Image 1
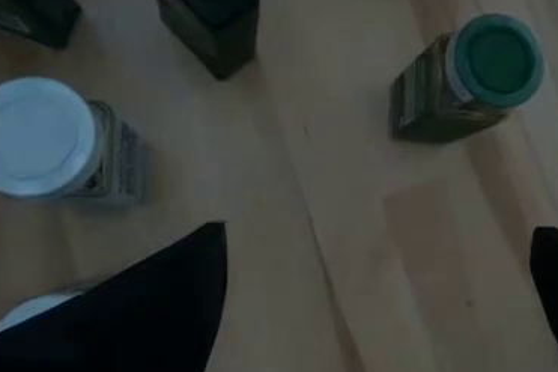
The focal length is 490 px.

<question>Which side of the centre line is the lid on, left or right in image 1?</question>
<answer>left</answer>
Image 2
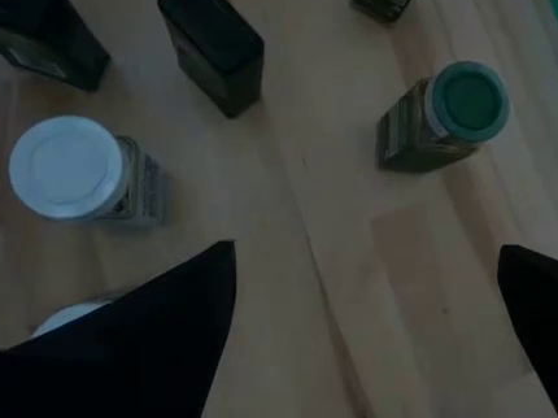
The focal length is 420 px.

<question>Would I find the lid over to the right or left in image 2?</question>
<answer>left</answer>
